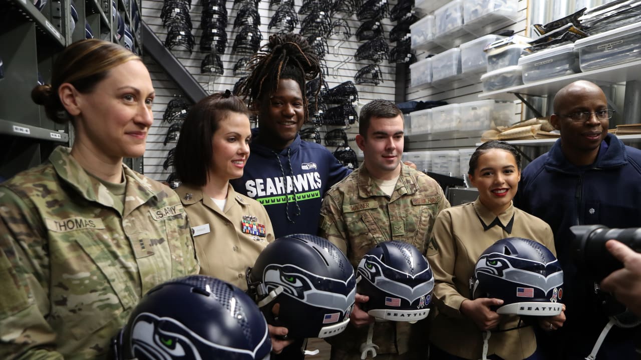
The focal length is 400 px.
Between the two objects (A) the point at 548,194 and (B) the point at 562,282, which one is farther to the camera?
(A) the point at 548,194

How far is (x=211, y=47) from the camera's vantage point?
560 cm

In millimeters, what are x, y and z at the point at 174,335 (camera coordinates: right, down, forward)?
(-375, 400, 1018)

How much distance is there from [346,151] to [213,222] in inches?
169

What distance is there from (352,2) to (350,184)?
480 centimetres

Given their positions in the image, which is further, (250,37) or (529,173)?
(250,37)

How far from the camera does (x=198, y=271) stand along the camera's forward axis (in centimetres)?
150

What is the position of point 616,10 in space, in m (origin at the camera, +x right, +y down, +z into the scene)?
(2.08, -1.19, 2.78)

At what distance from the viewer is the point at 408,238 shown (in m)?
2.17

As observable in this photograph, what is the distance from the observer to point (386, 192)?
222cm

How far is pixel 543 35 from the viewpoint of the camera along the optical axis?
345 cm

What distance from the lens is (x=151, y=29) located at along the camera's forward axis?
576cm

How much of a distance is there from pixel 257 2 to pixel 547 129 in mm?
4242

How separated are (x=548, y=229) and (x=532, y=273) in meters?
0.48

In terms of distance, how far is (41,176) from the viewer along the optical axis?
45.3 inches

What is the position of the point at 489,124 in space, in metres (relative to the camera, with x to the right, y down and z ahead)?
(1.93, -0.64, 4.52)

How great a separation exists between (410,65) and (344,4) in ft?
4.74

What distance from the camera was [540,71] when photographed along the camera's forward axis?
3445 mm

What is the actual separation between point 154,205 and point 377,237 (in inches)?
46.3

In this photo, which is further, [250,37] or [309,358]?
[250,37]

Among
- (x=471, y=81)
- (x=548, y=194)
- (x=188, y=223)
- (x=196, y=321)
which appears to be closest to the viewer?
(x=196, y=321)

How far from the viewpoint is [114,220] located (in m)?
1.25

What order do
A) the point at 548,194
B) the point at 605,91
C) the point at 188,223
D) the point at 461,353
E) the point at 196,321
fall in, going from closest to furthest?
the point at 196,321, the point at 188,223, the point at 461,353, the point at 548,194, the point at 605,91
